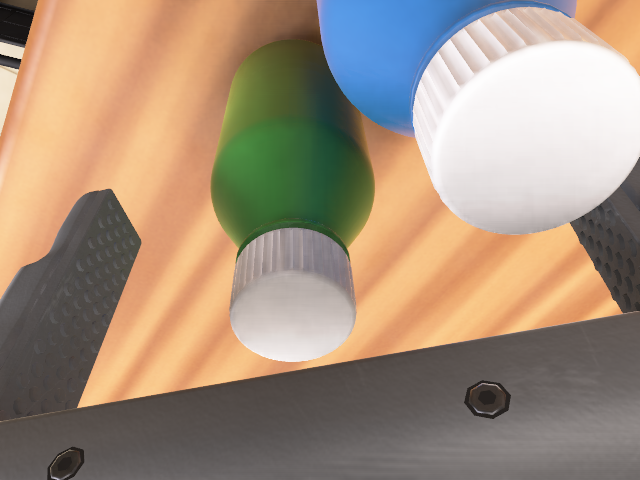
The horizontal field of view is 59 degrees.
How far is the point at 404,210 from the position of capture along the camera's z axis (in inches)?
9.98

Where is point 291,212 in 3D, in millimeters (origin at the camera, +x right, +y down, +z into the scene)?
(-7, -7, 137)

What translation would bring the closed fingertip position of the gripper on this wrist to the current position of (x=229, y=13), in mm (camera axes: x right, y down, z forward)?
(-31, -61, 47)

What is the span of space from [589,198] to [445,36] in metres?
0.032

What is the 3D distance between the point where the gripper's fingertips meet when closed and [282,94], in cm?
2.7

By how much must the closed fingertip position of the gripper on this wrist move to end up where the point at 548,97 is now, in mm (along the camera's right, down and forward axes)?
(30, 0, -80)

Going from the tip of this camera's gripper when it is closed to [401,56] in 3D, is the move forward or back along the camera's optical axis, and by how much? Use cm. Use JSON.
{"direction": "back", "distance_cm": 5.1}

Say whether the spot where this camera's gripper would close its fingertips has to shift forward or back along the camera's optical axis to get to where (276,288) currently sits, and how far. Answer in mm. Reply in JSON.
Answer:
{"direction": "back", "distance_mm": 35}

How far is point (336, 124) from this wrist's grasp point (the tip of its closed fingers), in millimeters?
14

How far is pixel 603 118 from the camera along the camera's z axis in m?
0.076

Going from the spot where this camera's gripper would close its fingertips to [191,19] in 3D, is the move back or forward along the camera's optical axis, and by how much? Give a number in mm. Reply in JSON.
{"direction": "forward", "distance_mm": 47}

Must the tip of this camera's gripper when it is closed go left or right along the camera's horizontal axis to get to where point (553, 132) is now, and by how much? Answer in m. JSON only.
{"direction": "right", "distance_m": 0.032}

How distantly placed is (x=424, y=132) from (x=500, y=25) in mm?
17

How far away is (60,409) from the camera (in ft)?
0.383

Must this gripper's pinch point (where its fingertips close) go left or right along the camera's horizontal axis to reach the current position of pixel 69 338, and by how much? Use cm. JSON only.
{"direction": "left", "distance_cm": 5.4}

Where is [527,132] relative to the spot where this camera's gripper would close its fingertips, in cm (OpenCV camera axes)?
(2.9, 0.4, -7.7)

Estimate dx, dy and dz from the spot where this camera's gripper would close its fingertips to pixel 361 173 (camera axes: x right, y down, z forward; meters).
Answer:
(0.012, 0.000, 0.001)

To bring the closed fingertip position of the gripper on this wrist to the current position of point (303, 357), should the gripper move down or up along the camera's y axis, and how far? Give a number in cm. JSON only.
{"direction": "down", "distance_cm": 4.5}

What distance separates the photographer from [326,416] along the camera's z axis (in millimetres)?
65

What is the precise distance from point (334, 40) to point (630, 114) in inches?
2.54
